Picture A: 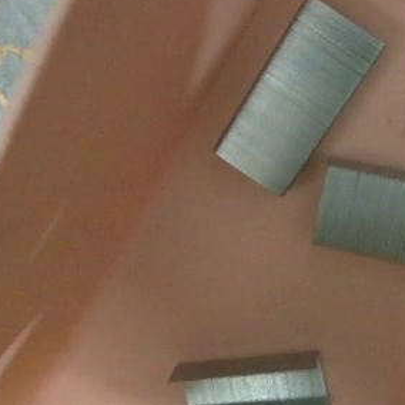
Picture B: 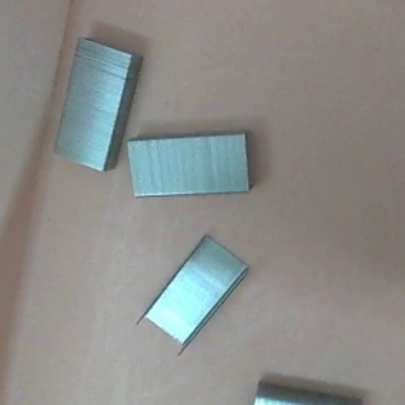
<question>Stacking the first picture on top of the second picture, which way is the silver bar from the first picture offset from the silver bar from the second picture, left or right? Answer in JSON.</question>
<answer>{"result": "right"}</answer>
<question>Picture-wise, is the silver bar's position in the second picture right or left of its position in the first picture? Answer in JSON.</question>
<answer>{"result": "left"}</answer>
